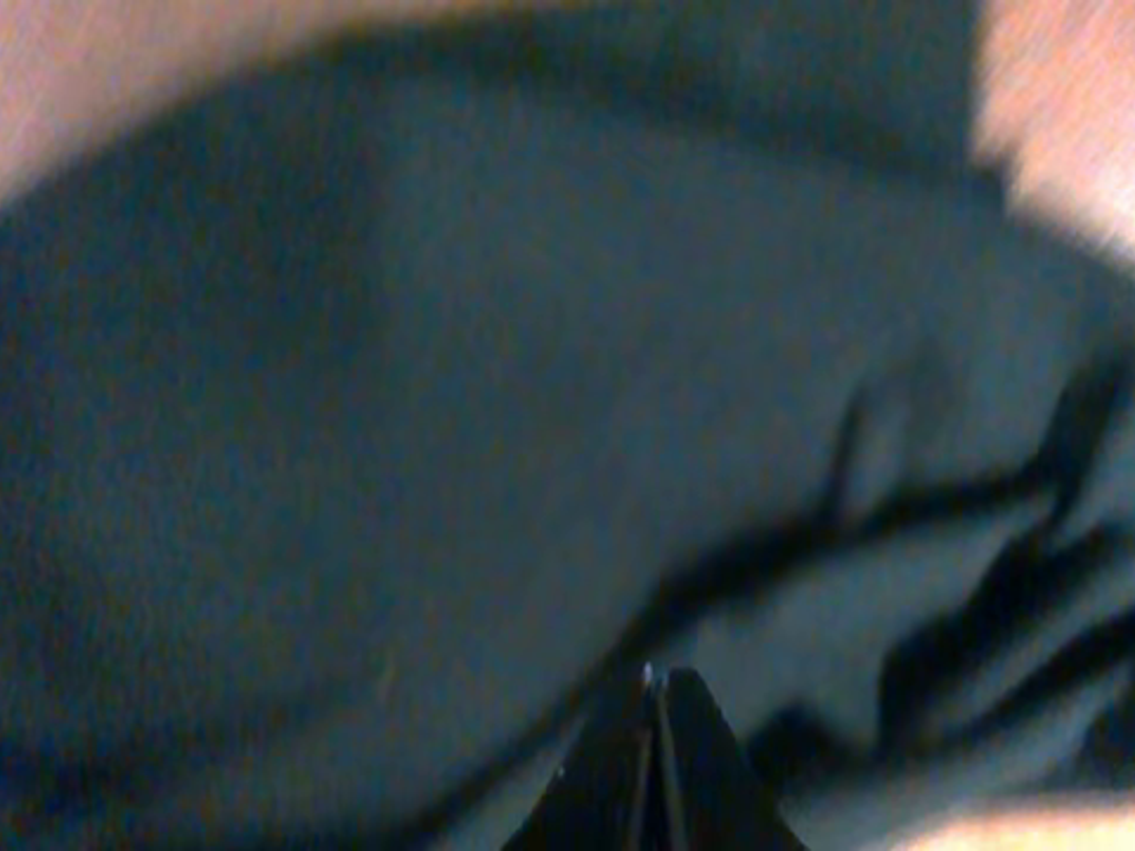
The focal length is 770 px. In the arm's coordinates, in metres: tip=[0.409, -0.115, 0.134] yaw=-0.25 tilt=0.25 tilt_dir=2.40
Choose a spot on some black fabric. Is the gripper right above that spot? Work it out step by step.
Black fabric: pixel (483, 381)
Where the gripper would land: (760, 398)
Gap right in the image: about -0.088 m
Gap up in the image: about -0.001 m
Image right, in the arm's axes = (cos(yaw), sin(yaw)) = (cos(-0.25), sin(-0.25)) = (0.969, -0.247)
Image up, in the arm's axes = (-sin(yaw), cos(yaw)) = (0.247, 0.969)
Move = gap right * image right + gap up * image up = -0.088 * (0.969, -0.247) + (-0.001) * (0.247, 0.969) = (-0.086, 0.021) m
New position = tip + move = (0.409, -0.115) + (-0.086, 0.021) = (0.323, -0.094) m
Length of the move = sqrt((-0.086)^2 + 0.021^2) = 0.089 m
Lined up (within 0.02 m)? 0.089 >= 0.02, so no
